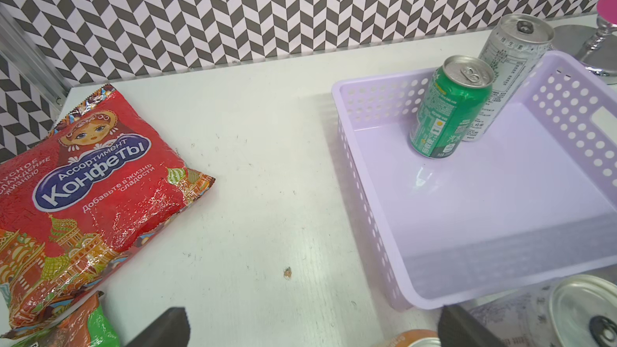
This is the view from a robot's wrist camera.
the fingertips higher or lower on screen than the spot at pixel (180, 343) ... higher
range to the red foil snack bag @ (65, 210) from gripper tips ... 333 millimetres
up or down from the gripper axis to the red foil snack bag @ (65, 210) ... down
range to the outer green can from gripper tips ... 285 millimetres
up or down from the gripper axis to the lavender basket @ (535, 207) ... down
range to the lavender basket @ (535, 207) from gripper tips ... 373 millimetres
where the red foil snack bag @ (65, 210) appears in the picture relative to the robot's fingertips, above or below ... above
